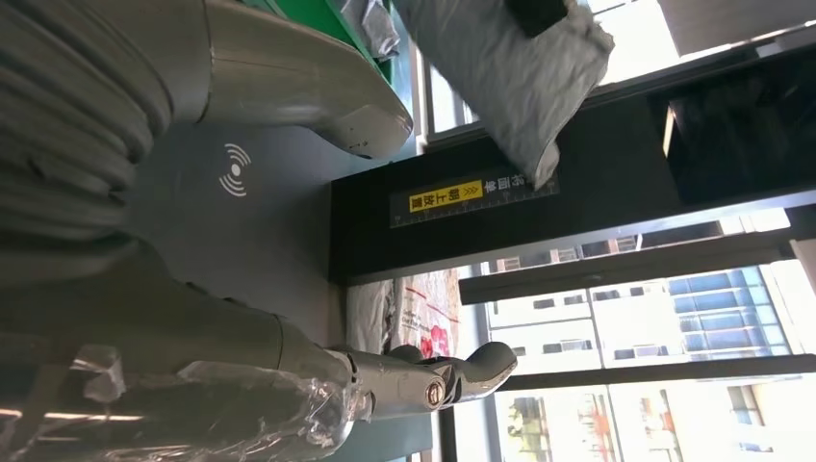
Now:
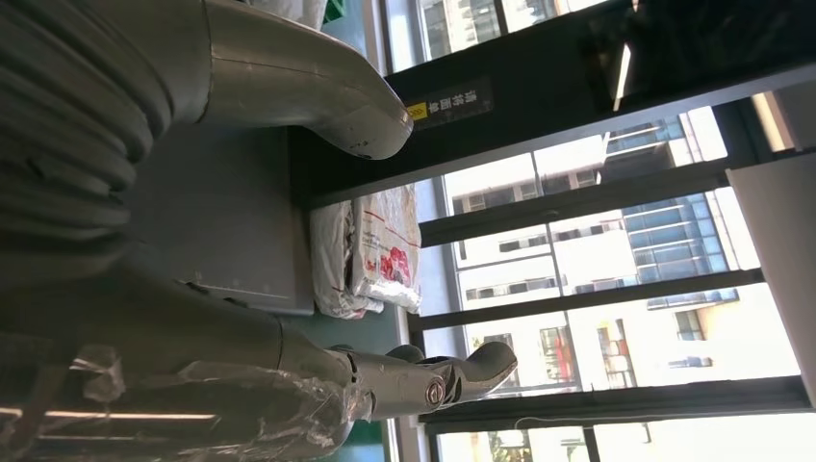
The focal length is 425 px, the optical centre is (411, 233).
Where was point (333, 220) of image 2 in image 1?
[372, 299]
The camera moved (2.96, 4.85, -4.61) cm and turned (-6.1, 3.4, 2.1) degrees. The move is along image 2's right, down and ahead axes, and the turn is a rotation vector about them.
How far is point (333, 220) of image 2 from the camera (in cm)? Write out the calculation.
Same point in image 1: (372, 299)
Lens distortion: small
Without the rotation = (372, 299) rotated by (6.1, -3.4, -2.1) degrees = (349, 255)
Disparity in y = 255 - 220 = 35 px
Pixels from centre = 255 - 233 = 22 px
Depth = (focal length * move down - pixels from centre * move ahead) / disparity = (425 * 4.85 - 22 * (-4.61)) / 35 = (2061.25 - (-101.42)) / 35 = 2162.67 / 35 = 61.8 cm
